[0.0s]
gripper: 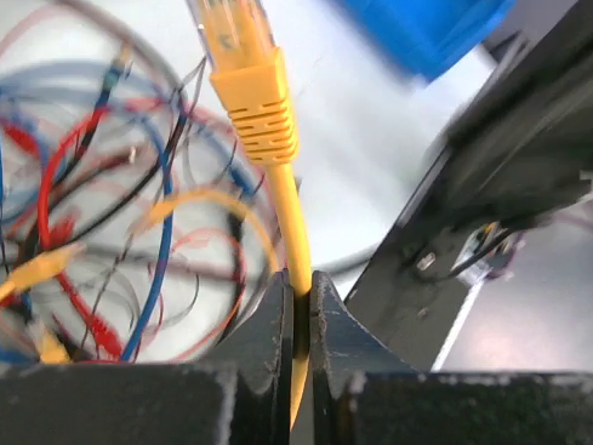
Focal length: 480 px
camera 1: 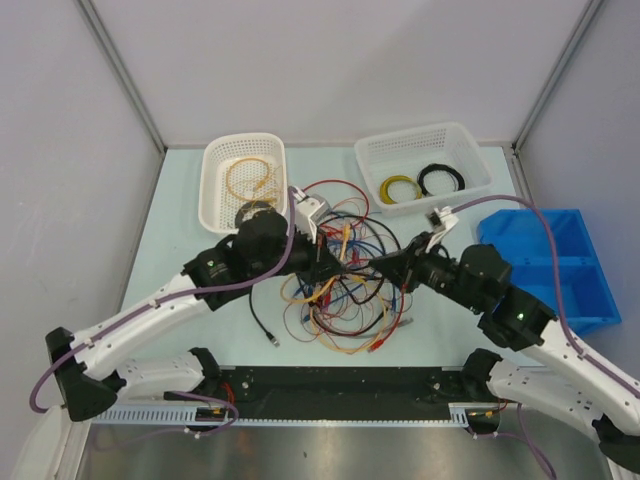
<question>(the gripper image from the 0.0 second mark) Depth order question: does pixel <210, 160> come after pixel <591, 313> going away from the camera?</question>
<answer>No</answer>
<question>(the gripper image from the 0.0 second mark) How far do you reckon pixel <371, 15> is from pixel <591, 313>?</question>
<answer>Roughly 47.3 cm in a straight line.</answer>
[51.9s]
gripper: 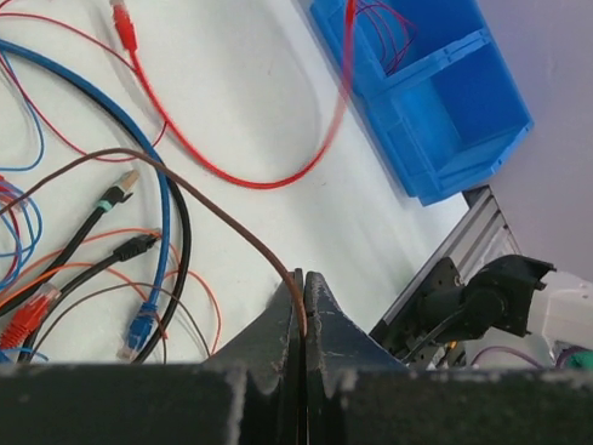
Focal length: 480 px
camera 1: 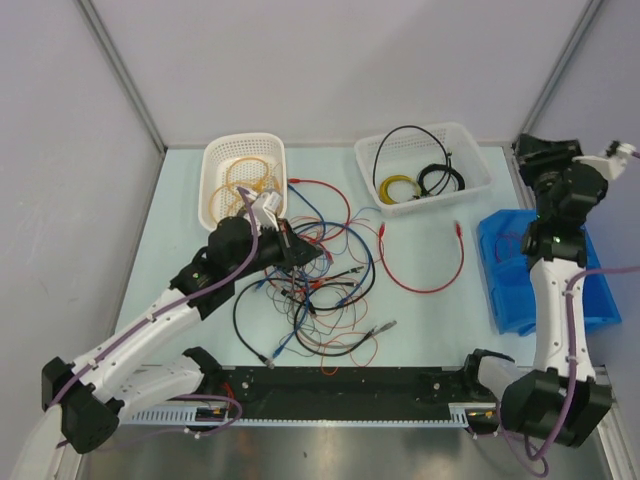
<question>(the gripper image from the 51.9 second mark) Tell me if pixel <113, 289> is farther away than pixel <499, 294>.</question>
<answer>No</answer>
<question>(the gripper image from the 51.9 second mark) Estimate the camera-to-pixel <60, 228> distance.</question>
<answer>The camera is 33.8 cm from pixel <60, 228>.</answer>
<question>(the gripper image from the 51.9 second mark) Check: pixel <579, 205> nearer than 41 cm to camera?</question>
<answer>No</answer>
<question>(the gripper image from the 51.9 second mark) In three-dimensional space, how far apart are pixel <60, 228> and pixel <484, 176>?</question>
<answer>It's about 46.2 cm.</answer>
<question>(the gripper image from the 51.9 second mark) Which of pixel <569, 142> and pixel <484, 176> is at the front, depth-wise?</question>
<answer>I'd say pixel <484, 176>.</answer>
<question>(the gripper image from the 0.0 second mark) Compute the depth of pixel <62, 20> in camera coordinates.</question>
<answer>About 39.9 cm.</answer>
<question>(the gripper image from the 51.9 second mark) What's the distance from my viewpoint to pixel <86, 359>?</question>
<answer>Roughly 32.8 cm from the viewpoint.</answer>
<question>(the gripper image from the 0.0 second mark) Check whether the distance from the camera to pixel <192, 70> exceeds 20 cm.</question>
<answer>Yes</answer>
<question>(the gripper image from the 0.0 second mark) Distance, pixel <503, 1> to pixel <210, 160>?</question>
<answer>They're about 34.7 cm apart.</answer>
